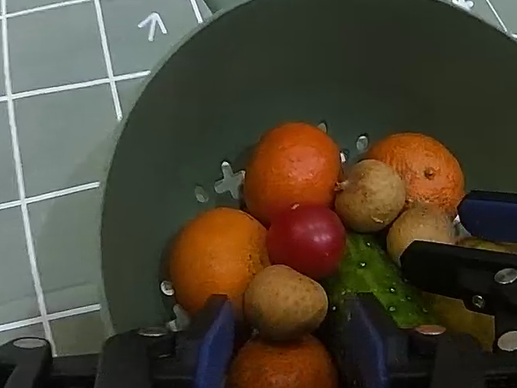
**Question:** If the robot kept only the right half of the image, would the green colander still be visible?
**Answer:** yes

**Question:** Which way does the green colander travel if it's shoved outward, away from the photo's middle, left or right?
**Answer:** right

